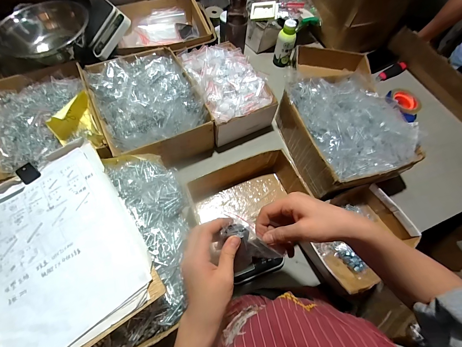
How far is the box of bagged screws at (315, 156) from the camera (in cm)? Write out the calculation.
Endpoints: (298, 45), (378, 181)
Physical size ~ 44.5 cm
Size in pixels = sqrt((378 - 298)**2 + (181 - 45)**2) = 158 px
Focal length ~ 230 px
Depth = focal length * physical size / size in pixels = 230 * 44.5 / 158 = 64.8 cm
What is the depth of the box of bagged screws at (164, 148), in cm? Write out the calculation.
Endpoints: (129, 54), (173, 165)
Physical size ~ 33.7 cm
Size in pixels = sqrt((173 - 129)**2 + (165 - 54)**2) = 119 px
Depth = focal length * physical size / size in pixels = 230 * 33.7 / 119 = 65.1 cm
